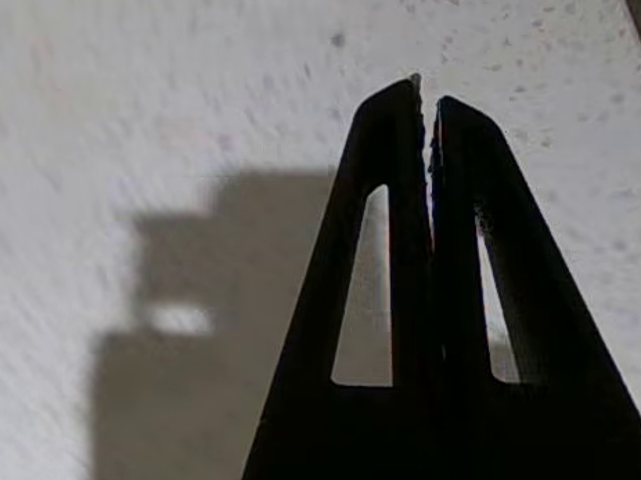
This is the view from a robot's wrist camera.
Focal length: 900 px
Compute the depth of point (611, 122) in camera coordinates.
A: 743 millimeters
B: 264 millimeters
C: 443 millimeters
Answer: B
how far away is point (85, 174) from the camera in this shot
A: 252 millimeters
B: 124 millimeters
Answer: A
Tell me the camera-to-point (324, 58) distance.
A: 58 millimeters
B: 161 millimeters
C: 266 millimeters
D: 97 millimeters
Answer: C
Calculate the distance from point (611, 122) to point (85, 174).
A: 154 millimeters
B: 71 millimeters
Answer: A
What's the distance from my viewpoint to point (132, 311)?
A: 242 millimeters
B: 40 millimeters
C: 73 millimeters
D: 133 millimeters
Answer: A
